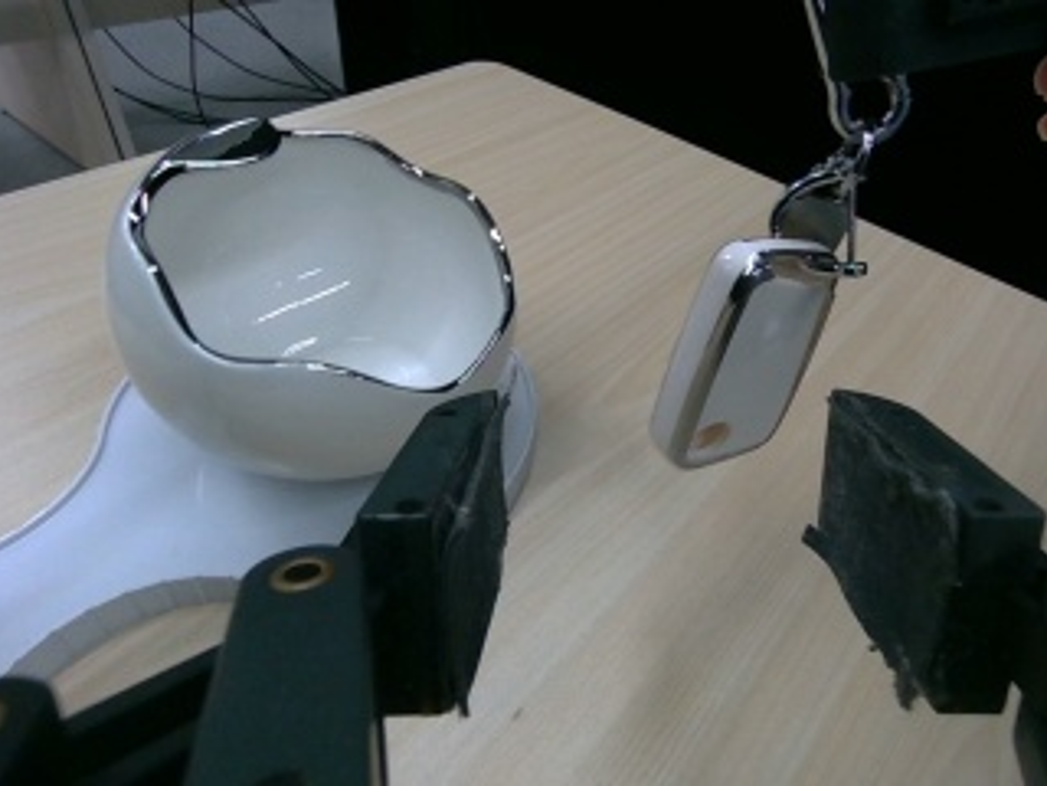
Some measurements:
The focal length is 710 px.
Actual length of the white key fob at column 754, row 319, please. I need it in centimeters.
6.1 cm
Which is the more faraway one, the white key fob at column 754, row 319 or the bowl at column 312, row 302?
The bowl
